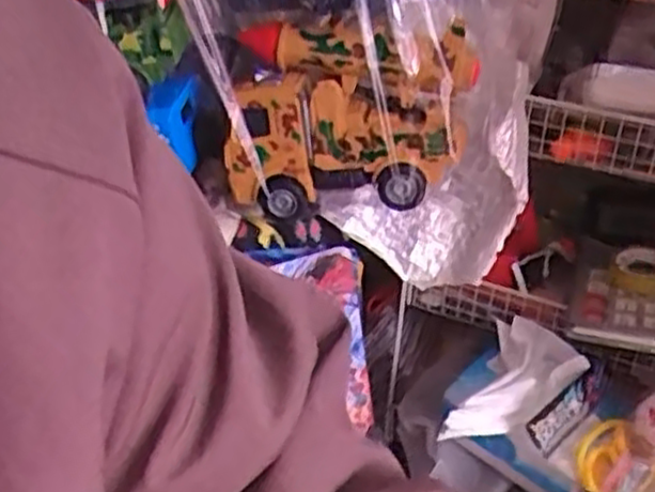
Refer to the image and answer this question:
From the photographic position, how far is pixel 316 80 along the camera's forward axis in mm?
487

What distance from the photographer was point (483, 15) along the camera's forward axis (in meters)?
0.497

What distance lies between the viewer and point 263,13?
0.477 m

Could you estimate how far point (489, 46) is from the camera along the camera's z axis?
523 mm

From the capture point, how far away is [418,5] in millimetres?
449

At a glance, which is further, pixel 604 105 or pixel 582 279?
pixel 582 279

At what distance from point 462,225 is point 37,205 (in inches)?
15.96

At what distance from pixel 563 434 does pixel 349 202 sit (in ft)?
0.727

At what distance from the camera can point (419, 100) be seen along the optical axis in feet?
1.590

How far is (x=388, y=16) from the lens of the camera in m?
0.443

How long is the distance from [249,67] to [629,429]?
1.165ft

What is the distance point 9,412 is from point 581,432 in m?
0.467

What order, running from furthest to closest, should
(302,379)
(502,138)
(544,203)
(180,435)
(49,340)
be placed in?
(544,203) → (502,138) → (302,379) → (180,435) → (49,340)

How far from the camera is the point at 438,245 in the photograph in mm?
565

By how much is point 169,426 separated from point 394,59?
0.288m

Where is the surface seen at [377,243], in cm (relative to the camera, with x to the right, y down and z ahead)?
(3.5, -0.2, 56.8)

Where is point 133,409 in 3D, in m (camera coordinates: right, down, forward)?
(-0.057, 0.048, 0.240)

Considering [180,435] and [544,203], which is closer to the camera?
[180,435]

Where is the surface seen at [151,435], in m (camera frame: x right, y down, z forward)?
(-0.053, 0.057, 0.246)

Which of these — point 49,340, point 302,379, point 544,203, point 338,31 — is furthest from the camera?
point 544,203

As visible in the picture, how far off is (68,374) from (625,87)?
425 mm

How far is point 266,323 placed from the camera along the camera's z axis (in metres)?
0.304

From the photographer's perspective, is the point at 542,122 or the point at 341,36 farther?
the point at 542,122
